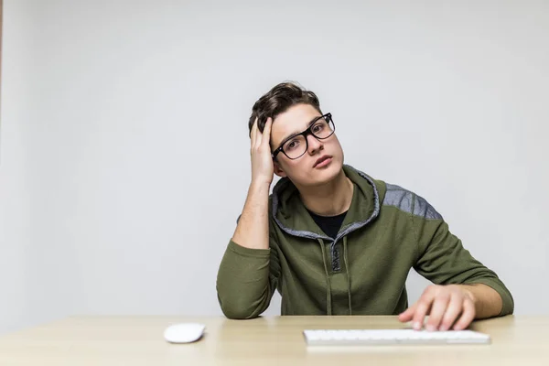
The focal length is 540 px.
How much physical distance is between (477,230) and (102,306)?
63.2 inches

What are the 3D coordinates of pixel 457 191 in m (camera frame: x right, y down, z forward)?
(0.75, 0.04, 2.21)

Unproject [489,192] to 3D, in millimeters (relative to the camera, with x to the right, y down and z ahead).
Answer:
(877, 39, 2201)

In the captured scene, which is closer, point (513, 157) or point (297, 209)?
point (297, 209)

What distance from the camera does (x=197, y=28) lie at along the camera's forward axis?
2.34 meters

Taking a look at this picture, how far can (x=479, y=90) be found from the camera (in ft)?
7.35

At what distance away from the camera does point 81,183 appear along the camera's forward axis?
234cm

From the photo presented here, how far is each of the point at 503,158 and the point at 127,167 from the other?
1.57m

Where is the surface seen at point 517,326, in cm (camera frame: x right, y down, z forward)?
(49, 29, 108)

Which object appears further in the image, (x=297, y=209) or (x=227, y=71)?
(x=227, y=71)

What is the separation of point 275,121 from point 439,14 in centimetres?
107

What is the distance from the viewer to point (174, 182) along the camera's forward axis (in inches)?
90.6

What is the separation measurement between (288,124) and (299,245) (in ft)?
1.18

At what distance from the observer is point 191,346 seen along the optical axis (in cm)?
92

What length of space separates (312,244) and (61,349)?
0.82 meters

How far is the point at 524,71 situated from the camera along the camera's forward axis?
2.24 m

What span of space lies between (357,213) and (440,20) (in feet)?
3.70

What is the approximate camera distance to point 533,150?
222cm

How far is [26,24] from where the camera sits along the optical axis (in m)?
2.35

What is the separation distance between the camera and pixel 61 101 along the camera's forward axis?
7.75 feet
